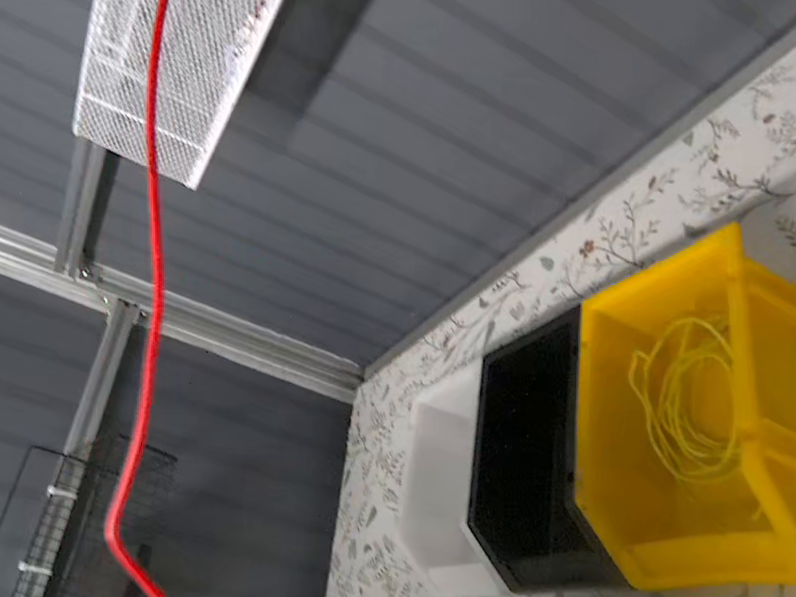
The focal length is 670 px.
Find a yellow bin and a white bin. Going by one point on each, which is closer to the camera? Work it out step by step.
Yellow bin: pixel (731, 508), depth ≈ 41.4 cm
White bin: pixel (438, 467), depth ≈ 67.0 cm
Compare the depths: 41.4 < 67.0
Closer to the camera: yellow bin
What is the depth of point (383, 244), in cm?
82.8
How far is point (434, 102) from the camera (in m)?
0.63
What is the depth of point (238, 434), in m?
1.00
